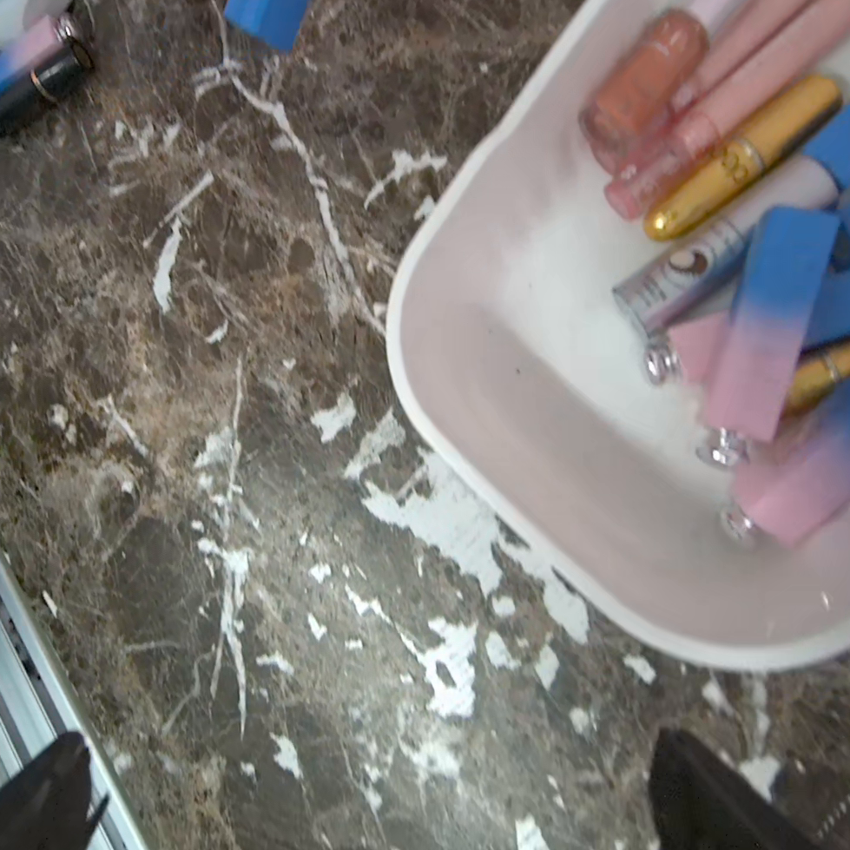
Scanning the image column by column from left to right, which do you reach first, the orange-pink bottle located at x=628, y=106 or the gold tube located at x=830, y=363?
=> the orange-pink bottle
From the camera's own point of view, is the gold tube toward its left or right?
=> right
